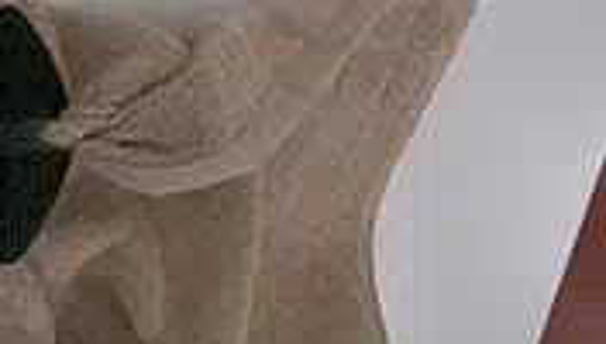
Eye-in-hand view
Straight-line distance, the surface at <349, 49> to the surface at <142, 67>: 10.7 cm.
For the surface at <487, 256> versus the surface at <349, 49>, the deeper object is the surface at <487, 256>.
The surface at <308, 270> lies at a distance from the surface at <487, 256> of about 17.2 cm.
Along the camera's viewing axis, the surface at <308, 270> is 36.0 cm out.
